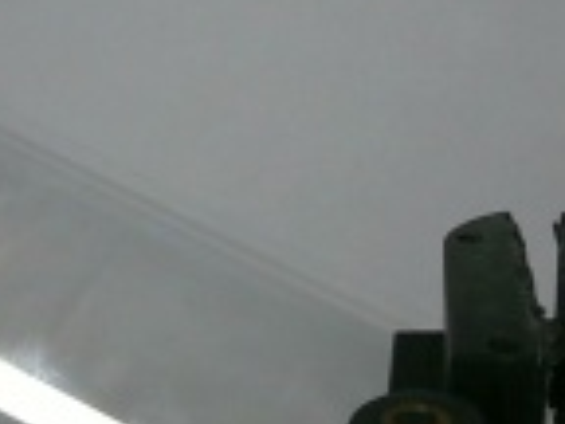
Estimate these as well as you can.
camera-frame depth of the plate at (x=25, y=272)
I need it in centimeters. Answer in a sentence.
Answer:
Looking through the camera, the plate at (x=25, y=272) is about 18.2 centimeters away.
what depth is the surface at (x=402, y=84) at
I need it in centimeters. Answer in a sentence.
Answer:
From the lens, the surface at (x=402, y=84) is about 17.8 centimeters away.
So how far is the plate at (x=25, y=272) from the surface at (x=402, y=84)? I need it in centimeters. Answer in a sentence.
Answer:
Between the plate at (x=25, y=272) and the surface at (x=402, y=84), the distance is 8.4 centimeters.
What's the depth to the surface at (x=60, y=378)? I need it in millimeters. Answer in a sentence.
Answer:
Seen from the camera, the surface at (x=60, y=378) lies at a depth of 172 millimeters.
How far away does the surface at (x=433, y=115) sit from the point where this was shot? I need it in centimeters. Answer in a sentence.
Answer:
Along the camera's viewing axis, the surface at (x=433, y=115) is 17.3 centimeters out.
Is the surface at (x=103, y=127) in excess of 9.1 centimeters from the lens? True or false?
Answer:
True.
